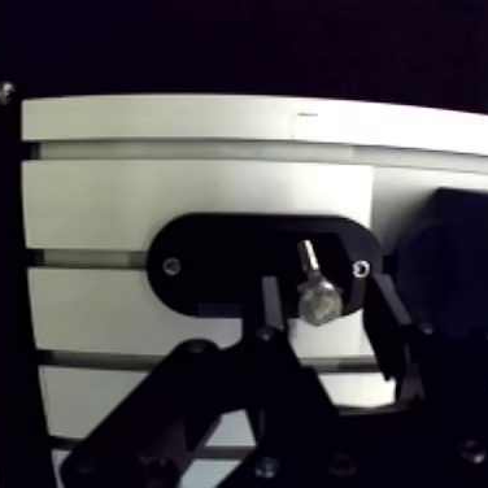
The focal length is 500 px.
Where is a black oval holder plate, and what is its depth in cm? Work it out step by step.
Location: (230, 248)
Edges: (147, 265), (382, 265)
Apparent size = 382 - 147 = 235 px
True size ≈ 10.1 cm
Distance from the camera = focal length · true size / apparent size = 500 · 10.1 / 235 = 21.5 cm
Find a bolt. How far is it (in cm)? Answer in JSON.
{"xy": [171, 264], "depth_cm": 21.0}
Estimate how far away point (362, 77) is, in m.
0.212
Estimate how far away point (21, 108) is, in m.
0.210
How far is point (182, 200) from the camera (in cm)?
21.7
